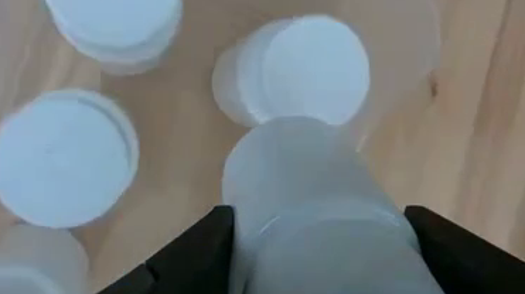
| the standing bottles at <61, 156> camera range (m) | 0.120 |
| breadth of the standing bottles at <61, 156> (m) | 0.039 |
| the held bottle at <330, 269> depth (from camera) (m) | 0.070 |
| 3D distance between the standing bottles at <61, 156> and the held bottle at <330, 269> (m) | 0.083 |
